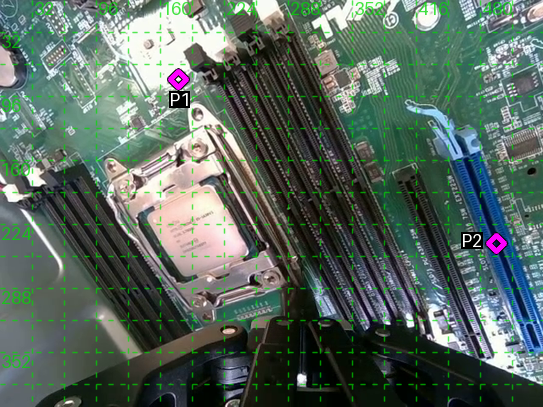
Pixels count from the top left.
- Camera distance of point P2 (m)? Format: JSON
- {"result_m": 0.124}
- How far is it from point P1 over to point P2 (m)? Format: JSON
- {"result_m": 0.143}
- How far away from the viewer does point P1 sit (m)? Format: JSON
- {"result_m": 0.144}
